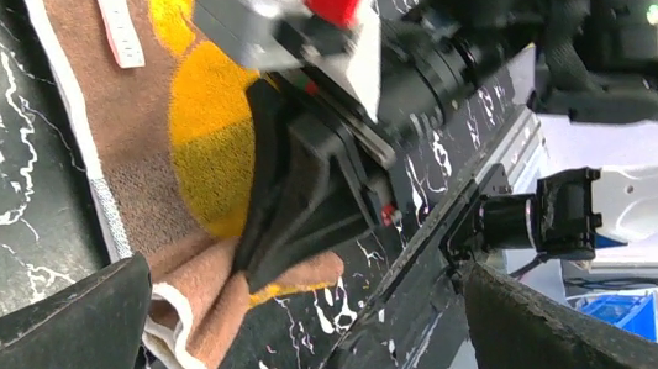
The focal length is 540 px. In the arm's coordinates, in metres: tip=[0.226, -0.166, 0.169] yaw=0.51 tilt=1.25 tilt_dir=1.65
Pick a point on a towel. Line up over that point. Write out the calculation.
Towel: pixel (151, 84)
Going straight down, the gripper lands at: (45, 277)
Error right in the image ≈ 0.038 m
Error up in the image ≈ 0.101 m
Image right, in the arm's axes = (cos(yaw), sin(yaw)) = (cos(0.51), sin(0.51)) = (0.873, 0.488)
Image up, in the arm's axes = (-sin(yaw), cos(yaw)) = (-0.488, 0.873)
Move = error right × image right + error up × image up = 0.038 × (0.873, 0.488) + 0.101 × (-0.488, 0.873) = (-0.016, 0.107) m
Goal = tip + move = (0.226, -0.166) + (-0.016, 0.107) = (0.210, -0.059) m
Distance to move = √((-0.016)² + 0.107²) = 0.108 m
Already lined up (within 0.02 m)? 0.108 ≥ 0.02, so no
